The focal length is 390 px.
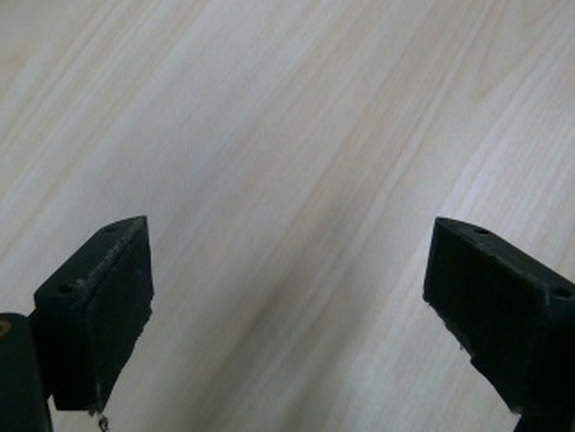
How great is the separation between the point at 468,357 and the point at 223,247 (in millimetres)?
99

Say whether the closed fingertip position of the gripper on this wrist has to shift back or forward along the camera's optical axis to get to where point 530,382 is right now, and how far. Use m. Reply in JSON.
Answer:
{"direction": "back", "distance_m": 0.041}

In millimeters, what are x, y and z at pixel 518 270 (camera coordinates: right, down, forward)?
(42, 10, 75)

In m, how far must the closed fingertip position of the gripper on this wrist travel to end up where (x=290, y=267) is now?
0.038

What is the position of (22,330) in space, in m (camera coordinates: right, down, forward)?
(-0.043, 0.019, 0.059)

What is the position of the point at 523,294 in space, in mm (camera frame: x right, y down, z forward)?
(42, 14, 73)

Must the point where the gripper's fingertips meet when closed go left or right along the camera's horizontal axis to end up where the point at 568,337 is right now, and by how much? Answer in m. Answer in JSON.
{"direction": "right", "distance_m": 0.047}

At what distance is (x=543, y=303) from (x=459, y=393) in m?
0.093

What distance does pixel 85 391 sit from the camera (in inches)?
2.56

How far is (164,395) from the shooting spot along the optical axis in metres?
0.136

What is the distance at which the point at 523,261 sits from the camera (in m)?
0.078

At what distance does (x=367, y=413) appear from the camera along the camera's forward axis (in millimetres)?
141

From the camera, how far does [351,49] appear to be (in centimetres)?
16.7

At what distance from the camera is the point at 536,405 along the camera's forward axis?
0.240 ft

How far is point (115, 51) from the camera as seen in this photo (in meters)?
0.158

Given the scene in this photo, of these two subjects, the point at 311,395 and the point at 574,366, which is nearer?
the point at 574,366

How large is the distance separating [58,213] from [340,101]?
0.121 meters

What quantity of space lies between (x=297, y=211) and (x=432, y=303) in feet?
0.216

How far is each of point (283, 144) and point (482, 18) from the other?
10.4cm

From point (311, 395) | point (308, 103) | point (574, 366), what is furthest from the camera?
point (308, 103)

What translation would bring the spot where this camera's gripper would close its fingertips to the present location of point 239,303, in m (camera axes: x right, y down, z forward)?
(-0.019, 0.026, 0.031)

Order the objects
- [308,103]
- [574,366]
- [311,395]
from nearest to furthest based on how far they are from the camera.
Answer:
[574,366] → [311,395] → [308,103]

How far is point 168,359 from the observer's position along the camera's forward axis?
0.138 metres

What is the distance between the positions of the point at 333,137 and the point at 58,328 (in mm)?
123

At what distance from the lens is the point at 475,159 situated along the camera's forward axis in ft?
0.533

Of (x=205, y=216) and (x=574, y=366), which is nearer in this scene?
(x=574, y=366)
